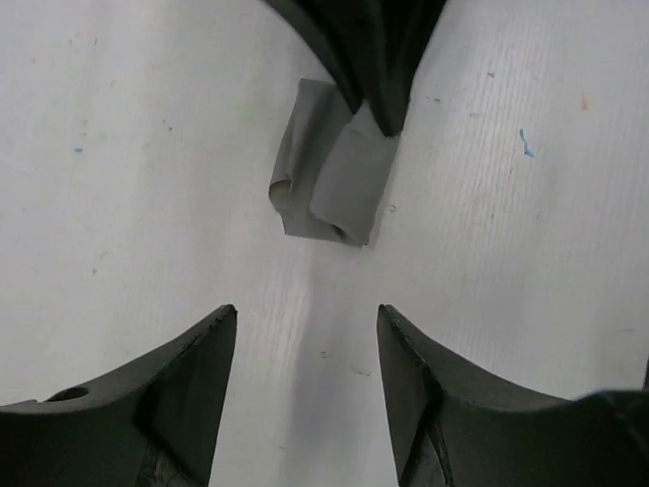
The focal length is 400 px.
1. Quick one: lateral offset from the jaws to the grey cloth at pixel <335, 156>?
1.1cm right
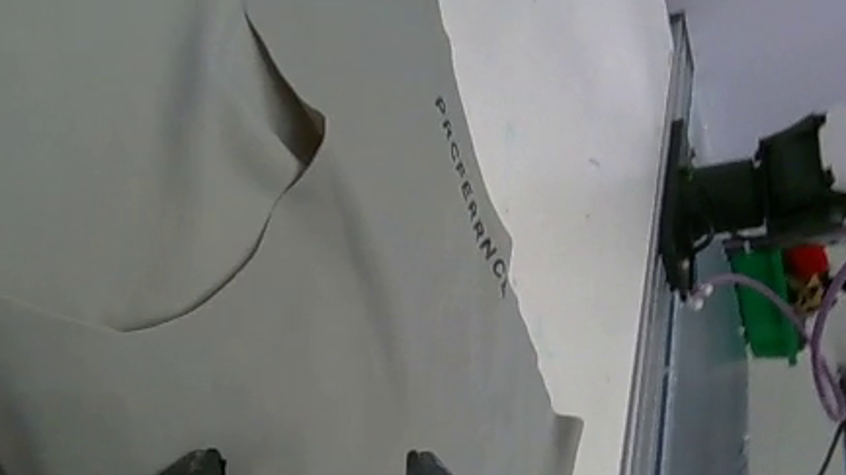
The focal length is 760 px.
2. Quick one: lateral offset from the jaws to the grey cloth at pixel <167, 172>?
2.8cm left
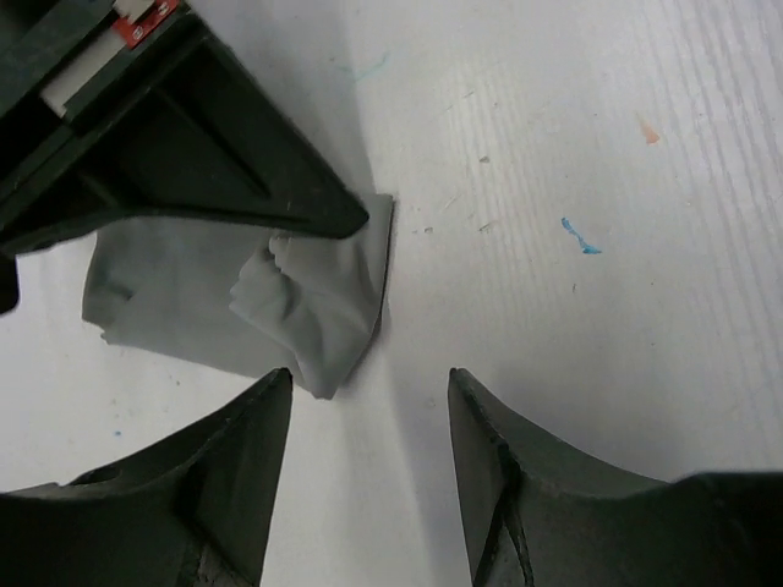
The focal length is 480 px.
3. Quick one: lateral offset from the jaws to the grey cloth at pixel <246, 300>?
5.8cm left
